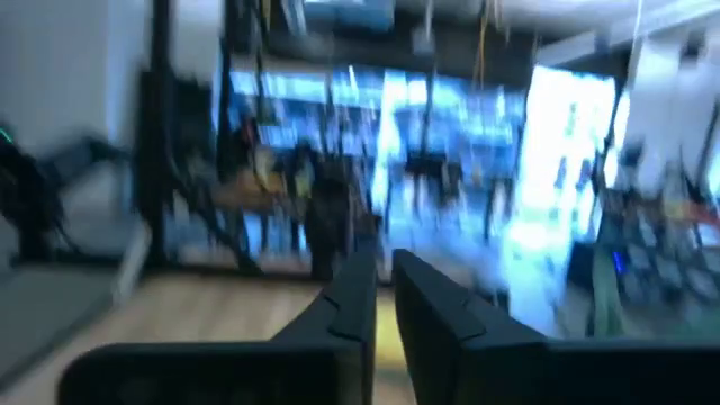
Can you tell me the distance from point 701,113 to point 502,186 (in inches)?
71.94

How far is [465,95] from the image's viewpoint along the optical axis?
3.973 metres

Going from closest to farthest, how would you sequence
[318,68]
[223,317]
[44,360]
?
[44,360] < [223,317] < [318,68]

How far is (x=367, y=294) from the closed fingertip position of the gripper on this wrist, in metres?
0.035

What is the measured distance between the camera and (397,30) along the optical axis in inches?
151.79

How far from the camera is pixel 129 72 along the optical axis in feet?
10.816

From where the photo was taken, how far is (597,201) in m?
3.662

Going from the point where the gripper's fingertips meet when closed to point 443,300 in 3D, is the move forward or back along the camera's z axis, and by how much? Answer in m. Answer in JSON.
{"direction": "back", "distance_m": 0.036}

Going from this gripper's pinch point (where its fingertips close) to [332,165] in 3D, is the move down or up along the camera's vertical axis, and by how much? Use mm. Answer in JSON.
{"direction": "up", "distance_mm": 85}

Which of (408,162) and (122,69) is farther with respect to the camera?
(408,162)

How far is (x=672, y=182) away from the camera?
319.8 centimetres

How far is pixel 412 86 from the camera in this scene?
13.002ft

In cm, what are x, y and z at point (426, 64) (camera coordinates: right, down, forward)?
(73.6, -147.5, 392.8)

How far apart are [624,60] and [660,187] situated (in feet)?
4.374

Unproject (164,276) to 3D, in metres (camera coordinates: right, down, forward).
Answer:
(-0.408, 0.156, 0.770)

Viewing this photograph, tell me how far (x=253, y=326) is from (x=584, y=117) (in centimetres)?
419.4

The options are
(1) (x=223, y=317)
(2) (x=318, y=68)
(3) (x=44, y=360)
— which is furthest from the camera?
(2) (x=318, y=68)

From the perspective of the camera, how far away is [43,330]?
535 millimetres

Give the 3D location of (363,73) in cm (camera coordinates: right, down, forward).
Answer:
(6.0, -137.0, 391.1)

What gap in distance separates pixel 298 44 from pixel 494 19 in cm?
206.4

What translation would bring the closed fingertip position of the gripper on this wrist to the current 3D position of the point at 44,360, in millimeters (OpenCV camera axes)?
(-419, 188, 364)

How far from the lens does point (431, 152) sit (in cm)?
405.9

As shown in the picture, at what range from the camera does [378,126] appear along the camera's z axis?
13.101 feet

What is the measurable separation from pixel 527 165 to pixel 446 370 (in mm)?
4346

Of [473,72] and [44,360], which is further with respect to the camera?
[473,72]

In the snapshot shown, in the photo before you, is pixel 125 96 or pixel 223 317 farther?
pixel 125 96

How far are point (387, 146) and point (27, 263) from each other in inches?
138.31
